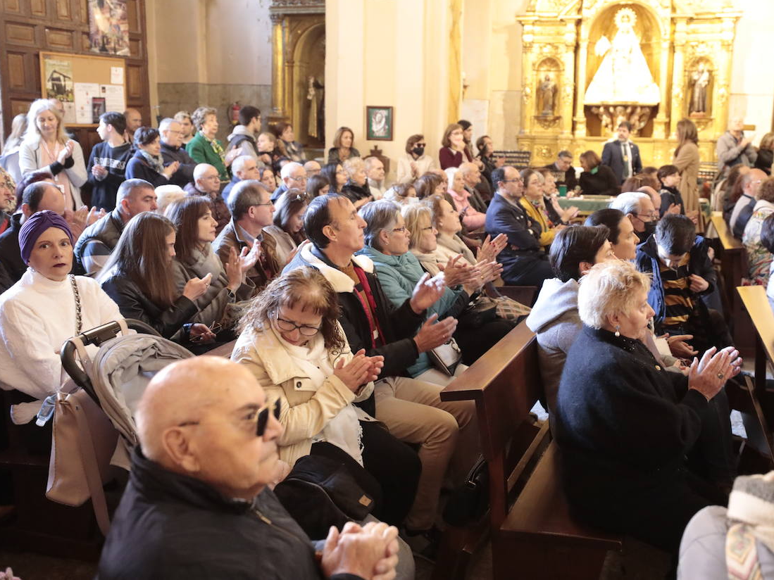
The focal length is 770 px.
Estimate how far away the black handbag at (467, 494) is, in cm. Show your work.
Endpoints: (487, 469), (443, 519)
True size ≈ 26.3 cm
Apparent size = √((487 − 443)² + (519 − 469)²) = 67 px
Distance = focal length × true size ÷ apparent size = 770 × 26.3 ÷ 67 = 302.3 cm
